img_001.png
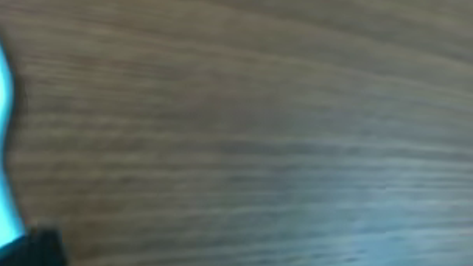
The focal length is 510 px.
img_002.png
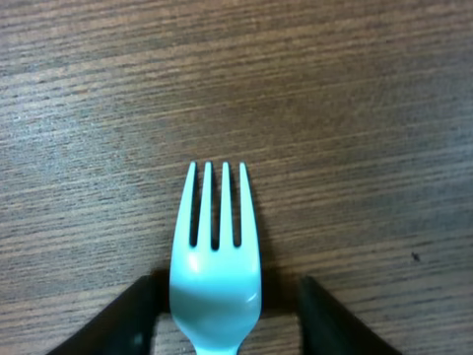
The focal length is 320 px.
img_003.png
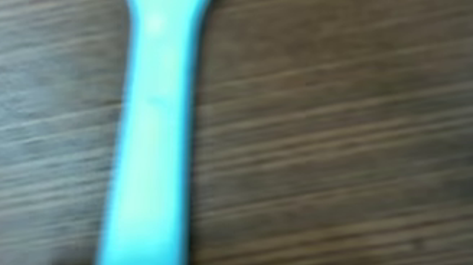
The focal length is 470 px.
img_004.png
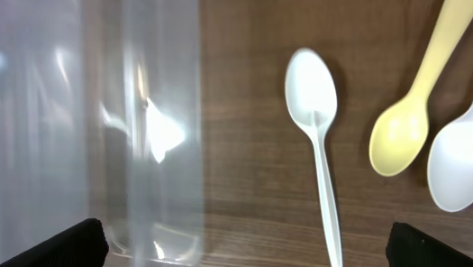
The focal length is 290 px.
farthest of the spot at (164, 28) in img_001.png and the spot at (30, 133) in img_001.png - the spot at (164, 28) in img_001.png
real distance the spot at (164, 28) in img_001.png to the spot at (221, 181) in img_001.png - 4.8 cm
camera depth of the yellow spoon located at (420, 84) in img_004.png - 18.9 cm
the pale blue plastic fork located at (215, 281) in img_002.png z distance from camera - 9.4 cm
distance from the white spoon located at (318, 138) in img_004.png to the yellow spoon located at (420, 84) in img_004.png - 7.6 cm
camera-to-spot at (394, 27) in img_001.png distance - 19.9 cm
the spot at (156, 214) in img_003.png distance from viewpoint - 9.9 cm
